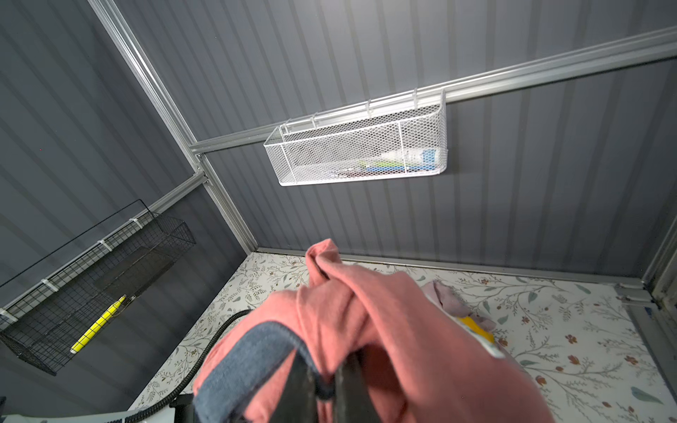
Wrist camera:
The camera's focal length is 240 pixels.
> Depth estimate for the spot at pixel <157, 147>, please.
77.4 cm
> What's the distance to the spot at pixel <218, 327> from the camera position?
77.7 cm
> Where along the depth axis is the spot at pixel <260, 31>, counting from the camera?
53.9 cm
